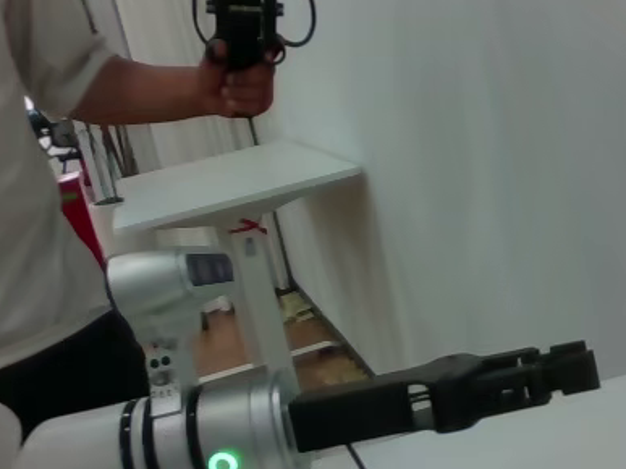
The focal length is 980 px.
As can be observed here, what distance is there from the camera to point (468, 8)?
129.4cm

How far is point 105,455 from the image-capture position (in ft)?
1.55

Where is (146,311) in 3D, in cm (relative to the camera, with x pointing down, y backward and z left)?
(3.7, -47.3, 7.9)

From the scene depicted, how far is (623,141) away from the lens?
0.99 meters

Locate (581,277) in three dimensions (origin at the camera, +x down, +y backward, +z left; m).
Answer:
(0.051, -1.151, -0.320)

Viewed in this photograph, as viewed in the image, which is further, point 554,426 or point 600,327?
point 600,327

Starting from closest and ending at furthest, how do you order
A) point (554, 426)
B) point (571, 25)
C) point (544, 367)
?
point (544, 367), point (554, 426), point (571, 25)

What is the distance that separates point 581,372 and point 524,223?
33.68 inches

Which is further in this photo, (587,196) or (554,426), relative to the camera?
(587,196)

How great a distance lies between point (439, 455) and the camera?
2.358 ft

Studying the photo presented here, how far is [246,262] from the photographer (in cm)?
216.0

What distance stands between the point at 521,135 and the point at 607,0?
0.925 feet

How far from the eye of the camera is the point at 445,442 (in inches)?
29.07

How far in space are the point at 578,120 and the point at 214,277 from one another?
68.6 cm

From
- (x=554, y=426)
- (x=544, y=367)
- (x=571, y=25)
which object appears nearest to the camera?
(x=544, y=367)

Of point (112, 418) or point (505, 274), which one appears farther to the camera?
point (505, 274)

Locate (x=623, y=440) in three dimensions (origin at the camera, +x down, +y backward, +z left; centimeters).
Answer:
(14.7, -68.1, -22.2)

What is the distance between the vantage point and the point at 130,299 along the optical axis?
47.0 cm

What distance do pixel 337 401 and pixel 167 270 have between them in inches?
4.00

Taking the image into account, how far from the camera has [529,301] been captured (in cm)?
132.2

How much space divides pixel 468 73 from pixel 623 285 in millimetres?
420

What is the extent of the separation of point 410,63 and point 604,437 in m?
0.97

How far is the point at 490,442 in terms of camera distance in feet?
2.37
